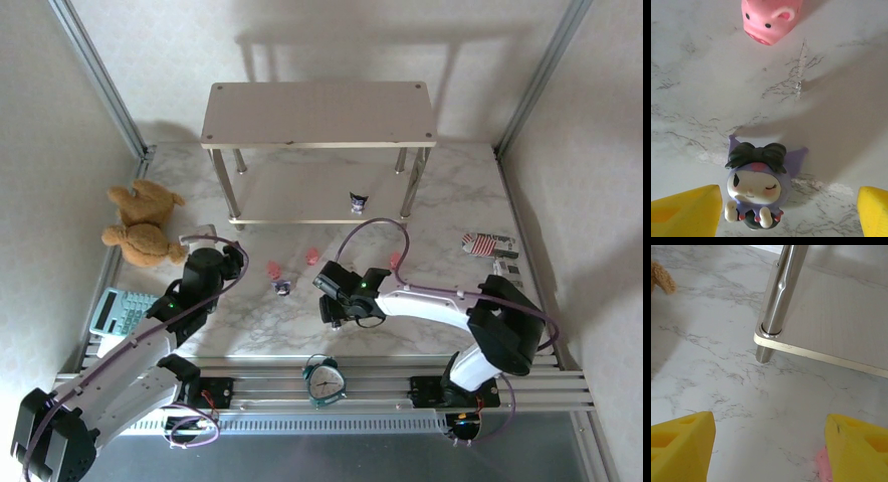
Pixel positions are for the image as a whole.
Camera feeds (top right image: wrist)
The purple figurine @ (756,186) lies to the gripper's left.
